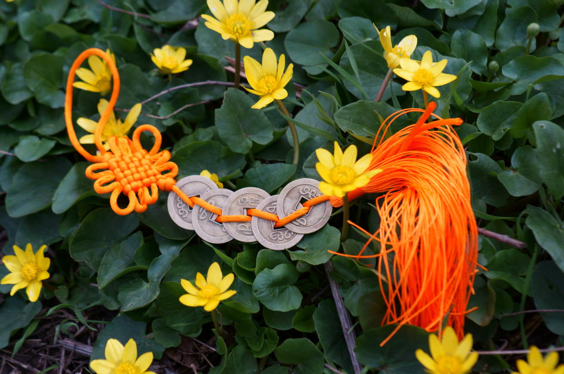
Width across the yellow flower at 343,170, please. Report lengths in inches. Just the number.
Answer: 1
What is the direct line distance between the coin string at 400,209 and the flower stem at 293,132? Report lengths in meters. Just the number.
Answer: 0.07
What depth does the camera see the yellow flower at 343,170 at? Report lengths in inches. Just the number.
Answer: 10
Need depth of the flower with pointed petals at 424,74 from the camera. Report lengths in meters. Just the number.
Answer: 0.27
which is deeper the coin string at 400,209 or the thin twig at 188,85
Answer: thin twig
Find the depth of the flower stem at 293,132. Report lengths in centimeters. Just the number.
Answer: 31
